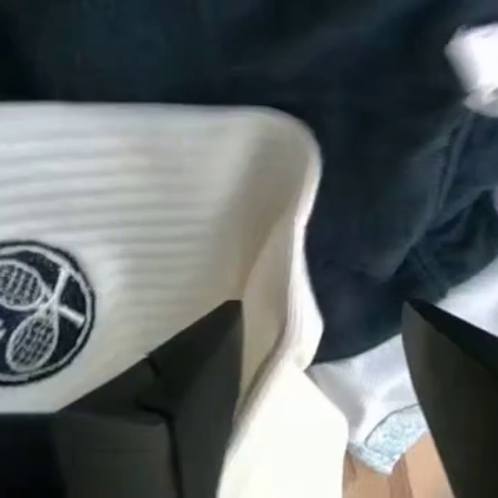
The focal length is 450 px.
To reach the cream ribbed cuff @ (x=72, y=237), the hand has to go left.
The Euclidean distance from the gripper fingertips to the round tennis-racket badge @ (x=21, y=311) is 3 in.
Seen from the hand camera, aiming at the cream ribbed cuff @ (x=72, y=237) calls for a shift up.
